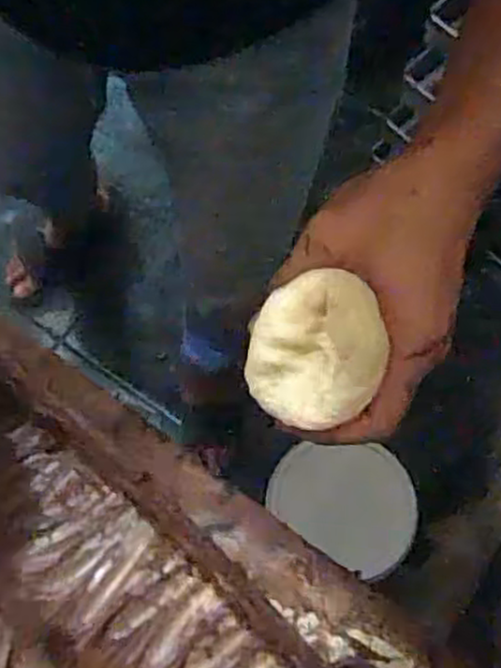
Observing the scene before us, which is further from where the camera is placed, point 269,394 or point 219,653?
point 219,653

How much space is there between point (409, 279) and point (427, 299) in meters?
0.01

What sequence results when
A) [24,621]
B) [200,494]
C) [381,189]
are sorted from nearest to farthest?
[381,189] → [24,621] → [200,494]

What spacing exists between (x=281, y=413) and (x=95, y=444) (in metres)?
0.20

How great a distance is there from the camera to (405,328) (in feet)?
1.05

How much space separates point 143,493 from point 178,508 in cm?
2.5

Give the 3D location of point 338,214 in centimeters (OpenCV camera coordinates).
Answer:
(4.1, -5.6, 34.4)

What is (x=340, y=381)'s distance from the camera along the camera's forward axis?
321mm

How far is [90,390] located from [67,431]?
1.21 inches

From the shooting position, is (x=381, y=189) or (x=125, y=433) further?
(x=125, y=433)

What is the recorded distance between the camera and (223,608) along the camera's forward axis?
454mm

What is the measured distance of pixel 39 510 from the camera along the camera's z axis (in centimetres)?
46.9

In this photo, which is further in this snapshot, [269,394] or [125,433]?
[125,433]

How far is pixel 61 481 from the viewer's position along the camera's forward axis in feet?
1.57

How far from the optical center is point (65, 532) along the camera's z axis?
0.47m

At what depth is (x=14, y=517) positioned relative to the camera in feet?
1.52

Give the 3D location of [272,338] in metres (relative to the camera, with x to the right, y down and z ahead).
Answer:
(0.010, 0.002, 0.333)

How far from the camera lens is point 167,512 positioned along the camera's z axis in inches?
18.79

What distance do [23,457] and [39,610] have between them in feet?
0.31

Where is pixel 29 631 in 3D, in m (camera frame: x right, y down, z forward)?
(-0.127, 0.172, 0.432)

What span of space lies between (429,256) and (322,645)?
0.859ft

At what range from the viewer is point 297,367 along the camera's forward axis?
1.102 feet

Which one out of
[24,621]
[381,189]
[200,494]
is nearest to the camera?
[381,189]
